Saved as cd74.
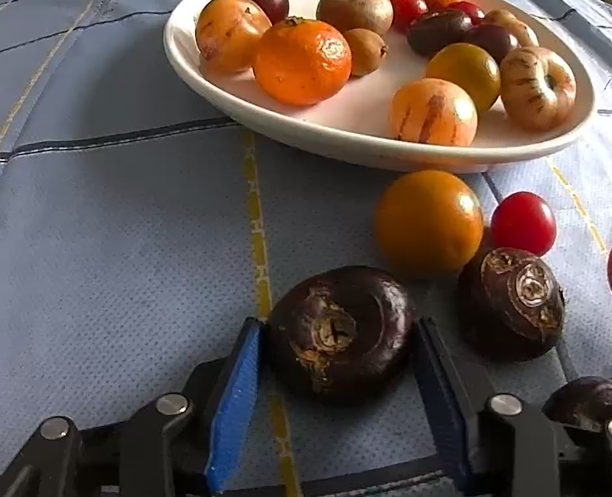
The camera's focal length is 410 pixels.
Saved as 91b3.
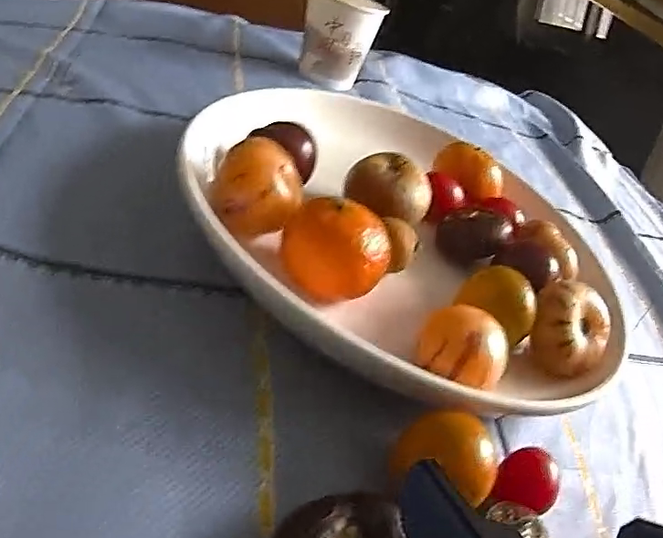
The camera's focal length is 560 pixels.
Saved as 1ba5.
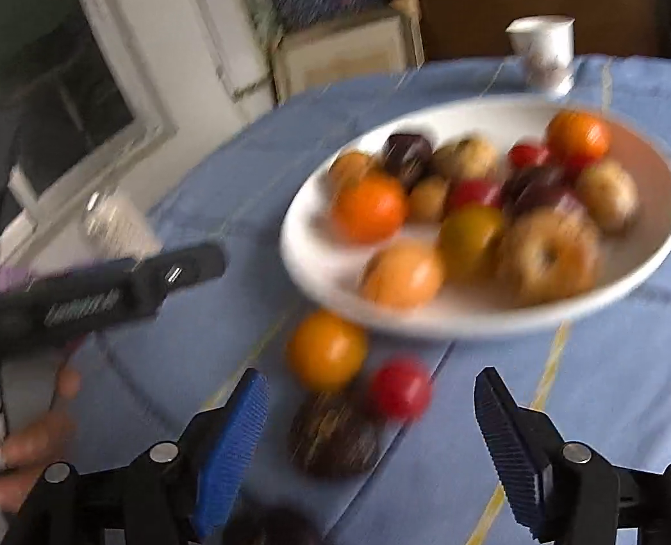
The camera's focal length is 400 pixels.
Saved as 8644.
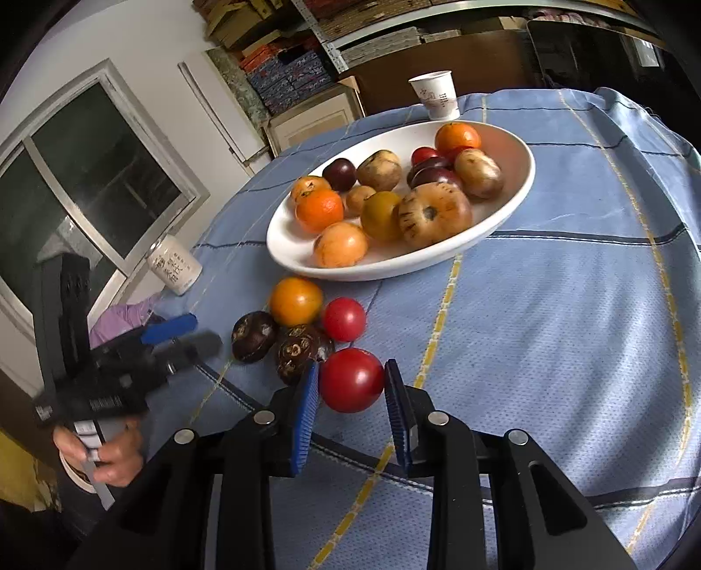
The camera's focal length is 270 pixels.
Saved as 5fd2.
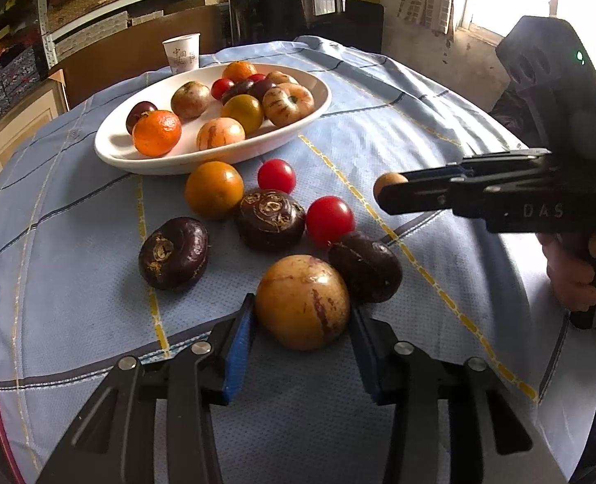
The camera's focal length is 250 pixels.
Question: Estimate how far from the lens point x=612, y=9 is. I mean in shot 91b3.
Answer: roughly 134.1cm

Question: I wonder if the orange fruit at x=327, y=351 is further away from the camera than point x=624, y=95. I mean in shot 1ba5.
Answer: no

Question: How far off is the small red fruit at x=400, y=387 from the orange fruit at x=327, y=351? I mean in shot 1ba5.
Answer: roughly 3.7cm

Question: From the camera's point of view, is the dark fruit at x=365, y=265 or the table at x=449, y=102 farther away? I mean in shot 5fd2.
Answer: the table

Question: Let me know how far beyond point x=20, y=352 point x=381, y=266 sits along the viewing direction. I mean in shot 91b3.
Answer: roughly 6.1cm

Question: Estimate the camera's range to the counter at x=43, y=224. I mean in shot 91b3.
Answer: roughly 23.2cm

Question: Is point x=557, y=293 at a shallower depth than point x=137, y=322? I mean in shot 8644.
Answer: yes

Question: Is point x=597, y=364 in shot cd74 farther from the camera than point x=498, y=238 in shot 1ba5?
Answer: no

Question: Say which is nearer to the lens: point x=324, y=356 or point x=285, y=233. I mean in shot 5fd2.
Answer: point x=324, y=356

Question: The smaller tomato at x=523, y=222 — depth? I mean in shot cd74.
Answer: roughly 13.7cm

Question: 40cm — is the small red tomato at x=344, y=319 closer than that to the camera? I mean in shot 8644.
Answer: yes

